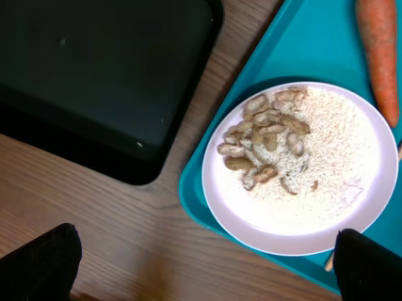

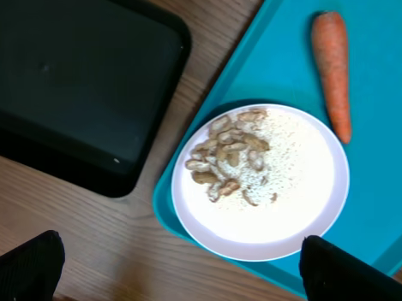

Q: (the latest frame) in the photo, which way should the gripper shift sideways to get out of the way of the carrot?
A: left
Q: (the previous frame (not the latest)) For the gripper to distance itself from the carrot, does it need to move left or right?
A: left
